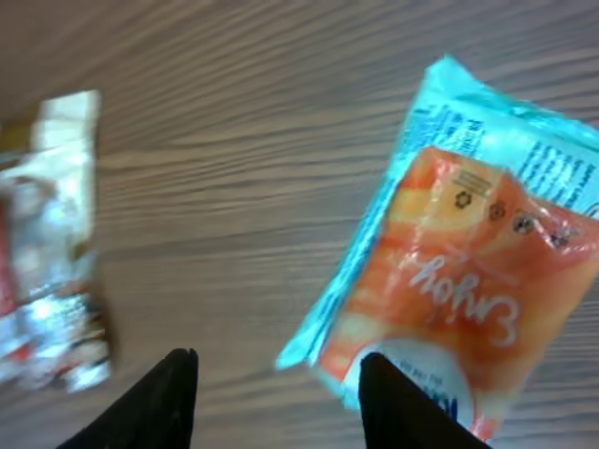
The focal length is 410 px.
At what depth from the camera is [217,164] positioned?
0.28 m

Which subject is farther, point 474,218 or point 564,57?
point 564,57

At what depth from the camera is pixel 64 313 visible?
0.928ft

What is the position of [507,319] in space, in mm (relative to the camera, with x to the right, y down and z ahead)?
(54, 25, 107)

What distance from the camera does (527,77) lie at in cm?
22.2

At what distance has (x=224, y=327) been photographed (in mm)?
275

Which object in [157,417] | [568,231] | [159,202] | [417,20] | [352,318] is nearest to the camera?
[157,417]

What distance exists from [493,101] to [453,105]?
0.01 m

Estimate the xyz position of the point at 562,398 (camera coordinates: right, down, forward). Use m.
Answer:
(0.137, 0.091, 0.217)

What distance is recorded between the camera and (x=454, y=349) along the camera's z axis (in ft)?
0.37

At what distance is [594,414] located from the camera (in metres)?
0.21

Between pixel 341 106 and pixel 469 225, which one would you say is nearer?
pixel 469 225

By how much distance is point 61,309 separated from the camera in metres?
0.28

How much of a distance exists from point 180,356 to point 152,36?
0.914 feet

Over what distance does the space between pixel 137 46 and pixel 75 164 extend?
0.10m

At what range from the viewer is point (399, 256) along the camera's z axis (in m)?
0.12

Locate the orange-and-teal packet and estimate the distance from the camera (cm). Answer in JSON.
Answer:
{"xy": [484, 270], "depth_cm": 10.9}

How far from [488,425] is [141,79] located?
29.9 cm
